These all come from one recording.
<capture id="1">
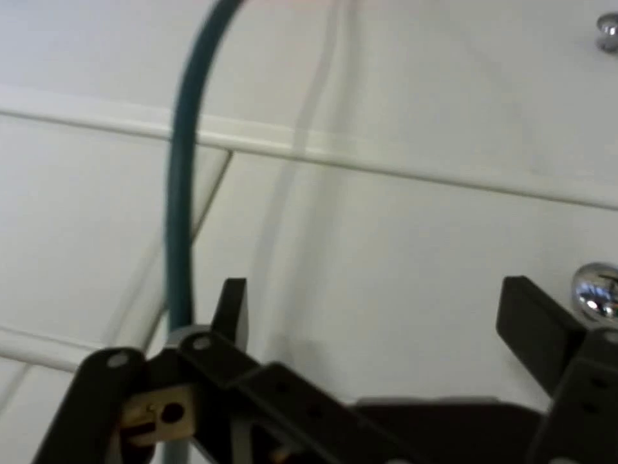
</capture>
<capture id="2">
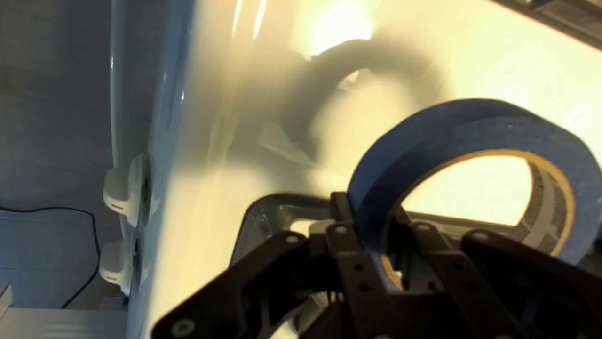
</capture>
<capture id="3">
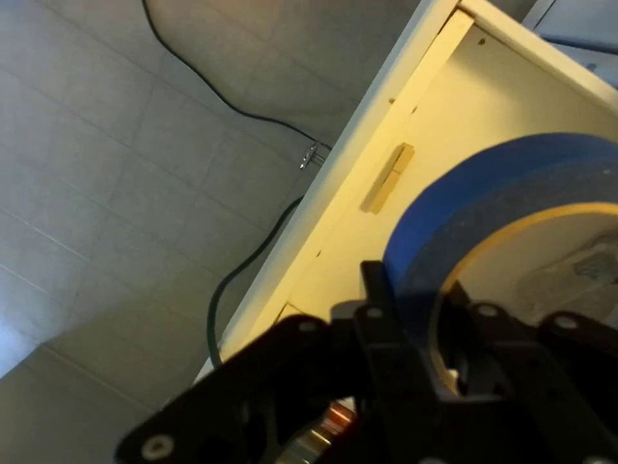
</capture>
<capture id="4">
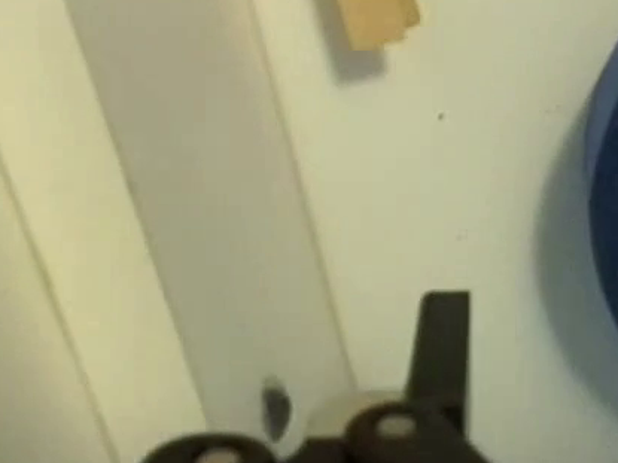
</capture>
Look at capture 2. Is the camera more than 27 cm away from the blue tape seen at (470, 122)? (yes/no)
No
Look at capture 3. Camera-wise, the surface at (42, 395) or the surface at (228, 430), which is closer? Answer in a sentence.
It looks like the surface at (228, 430) is nearer.
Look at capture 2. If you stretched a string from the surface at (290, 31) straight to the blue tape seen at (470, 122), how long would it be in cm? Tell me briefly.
roughly 9.3 cm
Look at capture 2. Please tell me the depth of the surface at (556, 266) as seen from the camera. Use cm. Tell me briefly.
Roughly 10.3 cm.
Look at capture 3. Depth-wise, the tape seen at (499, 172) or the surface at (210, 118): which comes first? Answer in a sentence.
That's the tape seen at (499, 172).
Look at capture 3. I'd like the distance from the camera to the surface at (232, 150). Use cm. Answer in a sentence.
The surface at (232, 150) sits about 131.9 cm away.
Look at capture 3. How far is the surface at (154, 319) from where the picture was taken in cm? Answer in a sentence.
I'd say 164.4 cm.
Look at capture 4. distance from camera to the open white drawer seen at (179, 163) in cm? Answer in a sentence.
That's 16.7 cm.
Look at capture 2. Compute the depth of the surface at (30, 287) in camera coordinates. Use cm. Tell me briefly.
Maybe 133.9 cm.
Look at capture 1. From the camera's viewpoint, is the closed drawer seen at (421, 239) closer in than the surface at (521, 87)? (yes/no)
Yes
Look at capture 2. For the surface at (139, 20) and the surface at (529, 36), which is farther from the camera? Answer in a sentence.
That's the surface at (139, 20).
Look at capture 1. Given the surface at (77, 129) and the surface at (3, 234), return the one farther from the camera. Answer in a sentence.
The surface at (77, 129) is further.
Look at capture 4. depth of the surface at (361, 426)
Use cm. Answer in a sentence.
The camera is 12.1 cm from the surface at (361, 426).
